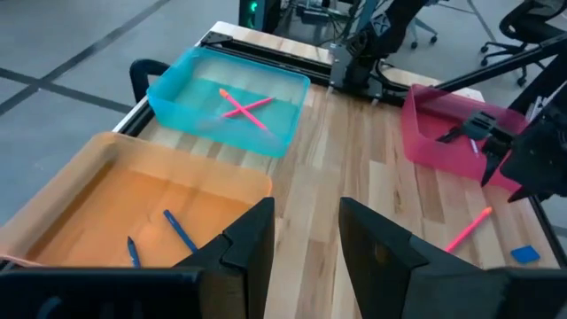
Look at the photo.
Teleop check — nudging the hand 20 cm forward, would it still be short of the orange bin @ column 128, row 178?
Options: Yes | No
Yes
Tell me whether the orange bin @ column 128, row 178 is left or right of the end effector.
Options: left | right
left
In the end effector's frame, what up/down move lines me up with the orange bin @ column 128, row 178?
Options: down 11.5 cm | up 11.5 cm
down 11.5 cm
